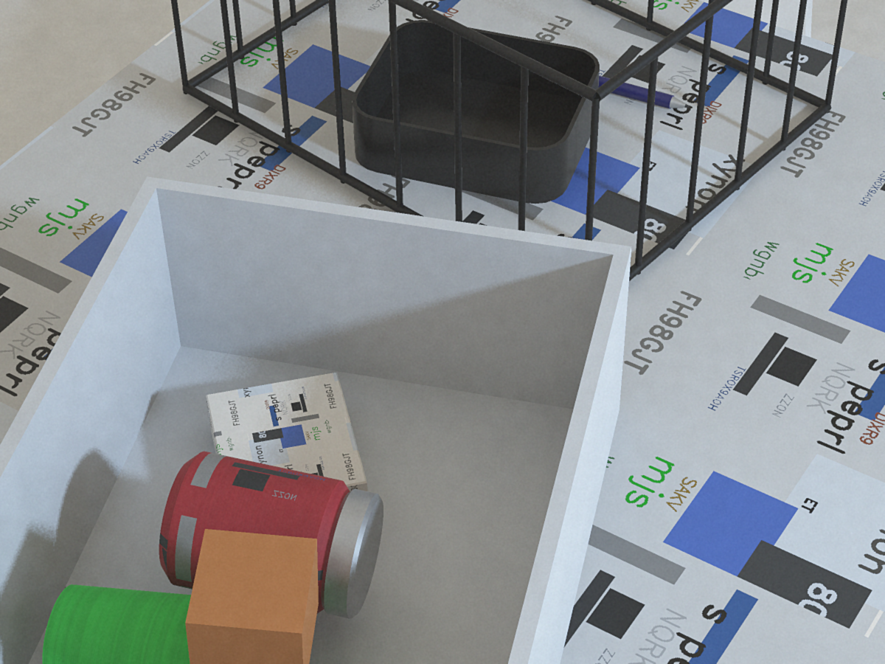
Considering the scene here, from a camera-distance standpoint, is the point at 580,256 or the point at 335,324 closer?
the point at 580,256

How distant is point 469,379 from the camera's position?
103.7 centimetres

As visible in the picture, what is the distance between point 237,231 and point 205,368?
0.323ft

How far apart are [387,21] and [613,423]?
41.6 centimetres

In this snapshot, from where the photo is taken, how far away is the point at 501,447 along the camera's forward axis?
39.93 inches

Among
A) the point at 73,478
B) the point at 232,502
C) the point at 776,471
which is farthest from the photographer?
the point at 776,471

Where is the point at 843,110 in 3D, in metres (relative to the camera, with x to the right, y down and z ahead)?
(0.262, -0.145, 1.228)

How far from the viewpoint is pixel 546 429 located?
3.357ft

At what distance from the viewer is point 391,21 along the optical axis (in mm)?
1058

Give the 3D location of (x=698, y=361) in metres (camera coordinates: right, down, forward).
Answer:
(0.145, 0.016, 1.064)

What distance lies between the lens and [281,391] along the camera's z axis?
1008mm

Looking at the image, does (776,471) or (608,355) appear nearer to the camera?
(608,355)

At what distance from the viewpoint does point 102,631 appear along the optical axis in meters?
0.858

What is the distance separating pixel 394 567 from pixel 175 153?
37.1 centimetres

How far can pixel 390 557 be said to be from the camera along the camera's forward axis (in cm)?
96.1

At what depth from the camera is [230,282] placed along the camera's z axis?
1.028 m

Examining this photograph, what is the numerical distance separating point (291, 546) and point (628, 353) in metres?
0.316
